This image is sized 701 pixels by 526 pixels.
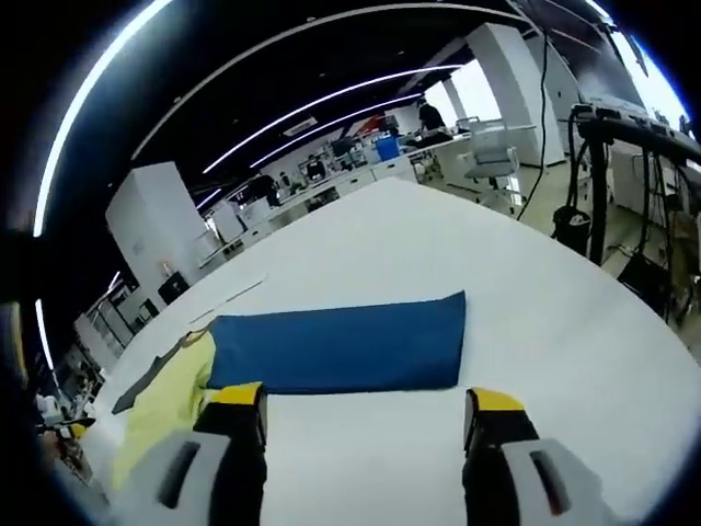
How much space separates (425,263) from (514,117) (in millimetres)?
4077

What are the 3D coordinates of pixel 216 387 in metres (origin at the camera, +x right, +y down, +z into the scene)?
(-0.188, 0.136, 0.230)

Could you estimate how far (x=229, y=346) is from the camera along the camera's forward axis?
30.3cm

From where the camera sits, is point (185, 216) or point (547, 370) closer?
point (547, 370)

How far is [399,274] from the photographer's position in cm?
27.7

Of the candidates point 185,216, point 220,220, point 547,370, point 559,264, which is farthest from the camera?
point 185,216

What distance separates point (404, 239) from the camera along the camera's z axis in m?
0.356

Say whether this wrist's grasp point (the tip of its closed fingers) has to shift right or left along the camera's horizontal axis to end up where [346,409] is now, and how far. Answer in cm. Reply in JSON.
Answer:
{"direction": "left", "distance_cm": 2.4}

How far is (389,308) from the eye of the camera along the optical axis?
0.230 metres

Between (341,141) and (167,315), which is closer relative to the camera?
(167,315)

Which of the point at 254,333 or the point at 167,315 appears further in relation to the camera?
the point at 167,315

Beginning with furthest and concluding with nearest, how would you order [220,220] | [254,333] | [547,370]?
[220,220], [254,333], [547,370]

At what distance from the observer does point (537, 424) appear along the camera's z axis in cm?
8.3

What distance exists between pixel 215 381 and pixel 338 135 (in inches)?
247.39

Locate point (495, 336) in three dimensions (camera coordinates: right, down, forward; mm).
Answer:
(99, 42, 148)

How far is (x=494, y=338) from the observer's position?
0.148 metres

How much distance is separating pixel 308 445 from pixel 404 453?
0.073 m

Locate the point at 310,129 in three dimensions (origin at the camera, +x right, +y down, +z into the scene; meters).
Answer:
(-1.364, -3.925, 4.953)

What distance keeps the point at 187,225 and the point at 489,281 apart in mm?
3505

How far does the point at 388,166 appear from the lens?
6.918 ft

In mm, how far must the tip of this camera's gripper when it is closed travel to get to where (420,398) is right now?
37

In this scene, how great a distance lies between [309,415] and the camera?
0.159 metres

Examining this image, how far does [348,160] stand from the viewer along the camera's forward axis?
5.223 m

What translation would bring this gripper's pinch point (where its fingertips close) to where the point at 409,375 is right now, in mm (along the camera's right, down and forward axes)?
(22, 13, 27)

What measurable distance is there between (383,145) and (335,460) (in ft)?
8.527

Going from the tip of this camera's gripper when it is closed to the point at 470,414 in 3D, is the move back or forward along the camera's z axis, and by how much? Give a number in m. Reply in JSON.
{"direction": "back", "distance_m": 0.049}

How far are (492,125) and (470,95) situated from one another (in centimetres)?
286.2
